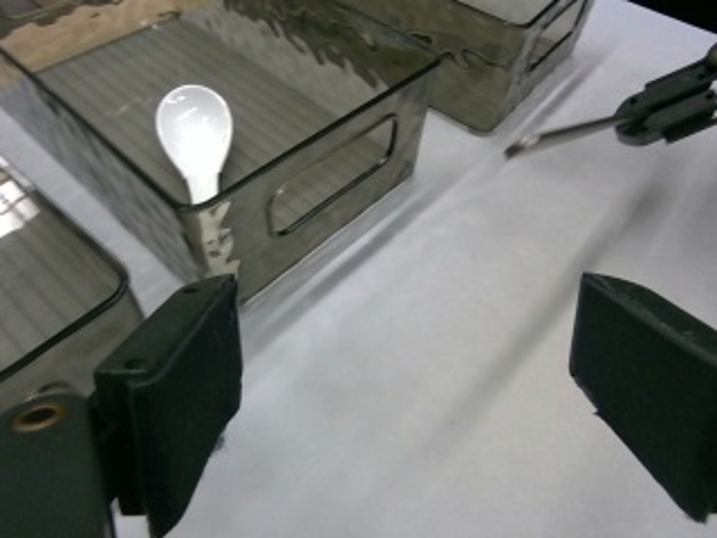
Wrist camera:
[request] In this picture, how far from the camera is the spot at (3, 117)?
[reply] Approximately 31.0 cm.
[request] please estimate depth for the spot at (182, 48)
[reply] Approximately 36.3 cm.
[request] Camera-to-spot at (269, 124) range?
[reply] Approximately 31.7 cm.
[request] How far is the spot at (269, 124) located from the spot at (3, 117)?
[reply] Approximately 16.7 cm.
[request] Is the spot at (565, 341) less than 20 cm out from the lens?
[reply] No.
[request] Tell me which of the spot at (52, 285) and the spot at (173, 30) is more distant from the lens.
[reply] The spot at (173, 30).
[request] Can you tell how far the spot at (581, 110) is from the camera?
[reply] Approximately 35.0 cm.
